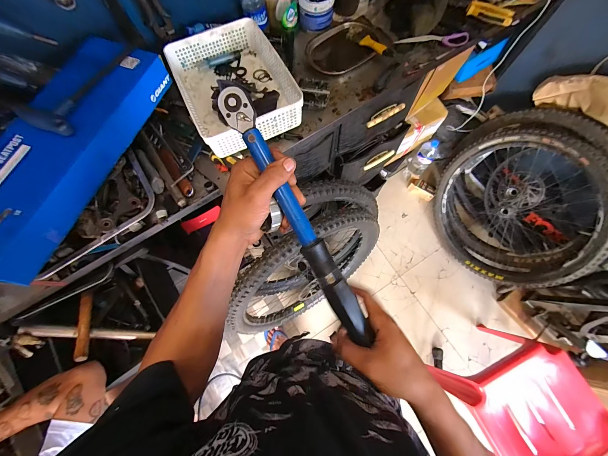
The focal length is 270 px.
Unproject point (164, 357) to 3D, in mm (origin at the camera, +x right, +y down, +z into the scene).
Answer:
(-168, 157, 324)

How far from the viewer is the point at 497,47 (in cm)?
105.4

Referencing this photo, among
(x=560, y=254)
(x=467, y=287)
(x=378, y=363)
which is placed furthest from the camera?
(x=467, y=287)

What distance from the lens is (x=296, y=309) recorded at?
127.6cm

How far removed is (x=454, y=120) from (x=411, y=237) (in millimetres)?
614

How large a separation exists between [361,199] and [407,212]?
2.100ft

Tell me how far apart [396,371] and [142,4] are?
854 mm

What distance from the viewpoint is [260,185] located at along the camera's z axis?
0.962 ft

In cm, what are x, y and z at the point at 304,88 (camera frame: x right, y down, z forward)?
(0.2, -36.9, 70.7)

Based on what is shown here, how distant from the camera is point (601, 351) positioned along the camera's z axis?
3.114ft

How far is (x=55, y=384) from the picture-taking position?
2.028 feet

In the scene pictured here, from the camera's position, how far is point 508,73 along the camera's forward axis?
1102mm

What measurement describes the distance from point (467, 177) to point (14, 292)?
74.13 inches

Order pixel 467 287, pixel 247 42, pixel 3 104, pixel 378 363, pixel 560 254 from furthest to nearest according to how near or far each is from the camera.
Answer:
pixel 467 287, pixel 560 254, pixel 247 42, pixel 3 104, pixel 378 363

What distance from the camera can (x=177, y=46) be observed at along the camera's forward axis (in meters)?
0.66

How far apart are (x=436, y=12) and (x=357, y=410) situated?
0.92 meters

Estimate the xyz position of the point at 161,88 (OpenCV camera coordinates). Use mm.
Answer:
(-318, -312, 599)

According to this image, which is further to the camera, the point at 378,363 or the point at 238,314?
the point at 238,314

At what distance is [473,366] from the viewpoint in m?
1.25

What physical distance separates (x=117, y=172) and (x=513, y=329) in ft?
5.50

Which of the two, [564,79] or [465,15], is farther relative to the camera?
[564,79]

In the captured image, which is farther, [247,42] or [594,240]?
[594,240]

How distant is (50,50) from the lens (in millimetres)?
586
